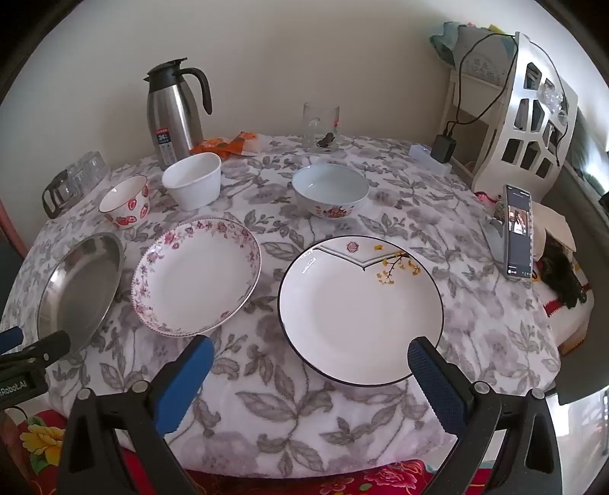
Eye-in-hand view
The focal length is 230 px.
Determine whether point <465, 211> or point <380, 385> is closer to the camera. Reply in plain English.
That would be point <380, 385>.
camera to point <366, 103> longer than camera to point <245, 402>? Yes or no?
yes
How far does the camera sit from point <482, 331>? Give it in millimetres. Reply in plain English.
238mm.
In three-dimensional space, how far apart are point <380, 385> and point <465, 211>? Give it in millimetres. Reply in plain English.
Straight line: 394mm.
